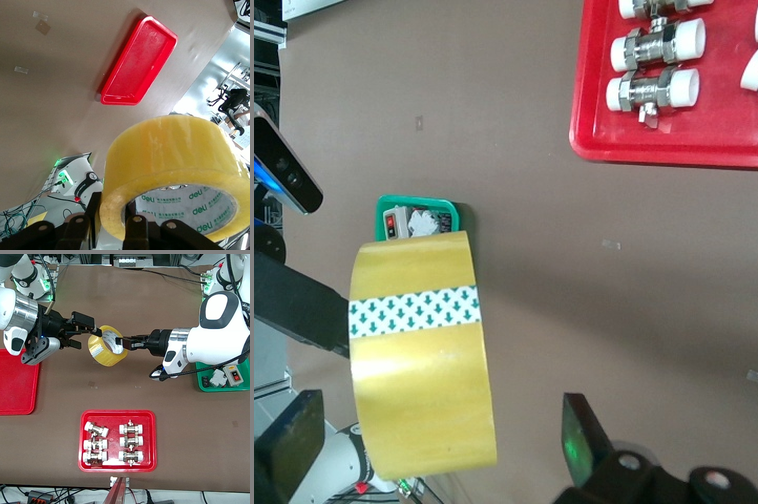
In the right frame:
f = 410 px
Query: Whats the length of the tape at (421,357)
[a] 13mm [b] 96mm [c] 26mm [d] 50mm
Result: b
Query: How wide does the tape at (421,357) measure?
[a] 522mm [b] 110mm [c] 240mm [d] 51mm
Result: d
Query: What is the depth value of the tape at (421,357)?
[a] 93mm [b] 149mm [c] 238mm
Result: b
